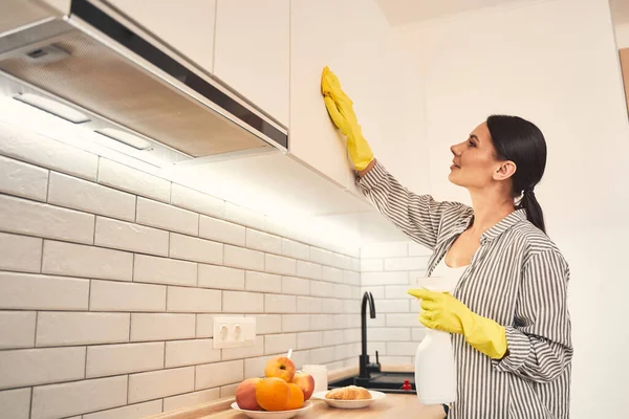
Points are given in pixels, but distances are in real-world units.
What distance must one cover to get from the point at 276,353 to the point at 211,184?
74 centimetres

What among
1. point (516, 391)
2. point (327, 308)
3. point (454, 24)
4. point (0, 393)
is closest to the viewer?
point (0, 393)

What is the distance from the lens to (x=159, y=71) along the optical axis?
95 centimetres

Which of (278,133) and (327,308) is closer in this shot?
(278,133)

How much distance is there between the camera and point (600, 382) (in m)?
2.67

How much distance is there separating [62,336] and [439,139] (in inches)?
97.5

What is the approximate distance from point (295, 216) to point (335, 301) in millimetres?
645

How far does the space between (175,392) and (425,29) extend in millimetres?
2652

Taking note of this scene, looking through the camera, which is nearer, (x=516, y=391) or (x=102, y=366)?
(x=102, y=366)

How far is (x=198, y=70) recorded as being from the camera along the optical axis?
1.07 m

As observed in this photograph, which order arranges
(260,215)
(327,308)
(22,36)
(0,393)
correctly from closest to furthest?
(22,36), (0,393), (260,215), (327,308)

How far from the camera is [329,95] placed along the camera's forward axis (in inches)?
66.2

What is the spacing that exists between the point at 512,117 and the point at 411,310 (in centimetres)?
146

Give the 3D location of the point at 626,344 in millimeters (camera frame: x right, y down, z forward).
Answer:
(1519, 656, 2662)

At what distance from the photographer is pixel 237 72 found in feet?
3.88

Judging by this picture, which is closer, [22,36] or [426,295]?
[22,36]

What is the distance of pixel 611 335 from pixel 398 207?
1.48m

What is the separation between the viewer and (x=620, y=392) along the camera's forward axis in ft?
8.68

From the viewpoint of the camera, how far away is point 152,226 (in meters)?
1.47

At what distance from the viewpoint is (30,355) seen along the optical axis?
1097 mm

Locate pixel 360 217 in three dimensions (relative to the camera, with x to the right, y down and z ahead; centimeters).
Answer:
(19, 3, 228)

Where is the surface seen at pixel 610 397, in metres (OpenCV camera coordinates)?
(1.44, 0.91, 2.65)

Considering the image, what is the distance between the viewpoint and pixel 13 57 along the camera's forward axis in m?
0.86
